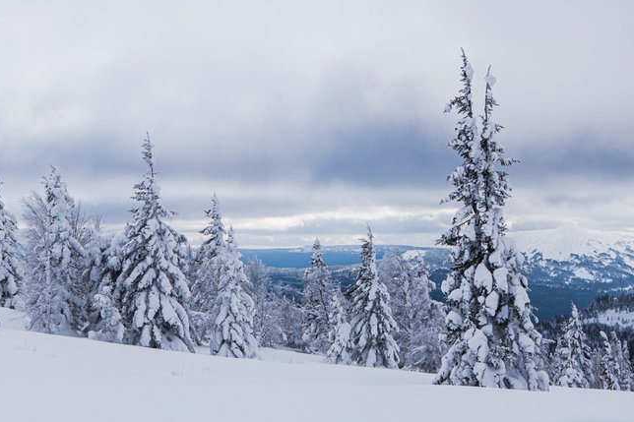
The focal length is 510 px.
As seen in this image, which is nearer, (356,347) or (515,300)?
(515,300)

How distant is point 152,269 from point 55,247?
7.18 m

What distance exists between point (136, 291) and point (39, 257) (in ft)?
29.1

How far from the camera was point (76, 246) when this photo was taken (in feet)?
98.6

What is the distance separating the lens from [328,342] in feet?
175

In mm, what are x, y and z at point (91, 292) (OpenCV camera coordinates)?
(-13219, 4744, 30504)

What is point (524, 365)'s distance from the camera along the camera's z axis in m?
17.3

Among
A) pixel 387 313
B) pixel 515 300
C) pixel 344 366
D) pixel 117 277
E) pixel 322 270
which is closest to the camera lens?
pixel 515 300

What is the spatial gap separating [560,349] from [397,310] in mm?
16301

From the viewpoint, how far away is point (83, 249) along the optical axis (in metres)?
30.0

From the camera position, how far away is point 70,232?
3007 cm

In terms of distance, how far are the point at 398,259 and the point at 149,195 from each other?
31526mm

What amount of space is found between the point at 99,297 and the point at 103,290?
1.34m

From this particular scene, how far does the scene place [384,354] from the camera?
3580 centimetres

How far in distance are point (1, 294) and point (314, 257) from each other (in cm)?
2775

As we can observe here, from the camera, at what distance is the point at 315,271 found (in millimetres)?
56914

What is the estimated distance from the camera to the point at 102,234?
1216 inches

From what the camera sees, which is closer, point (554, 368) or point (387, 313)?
point (387, 313)

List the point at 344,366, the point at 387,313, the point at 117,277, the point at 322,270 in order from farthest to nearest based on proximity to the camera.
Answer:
the point at 322,270
the point at 387,313
the point at 117,277
the point at 344,366

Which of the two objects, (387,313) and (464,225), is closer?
(464,225)

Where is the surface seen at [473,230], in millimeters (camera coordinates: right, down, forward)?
(5157, 631, 17143)

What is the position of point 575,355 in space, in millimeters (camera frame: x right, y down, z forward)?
(24822, 13789, 51017)

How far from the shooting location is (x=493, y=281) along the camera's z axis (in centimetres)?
1690
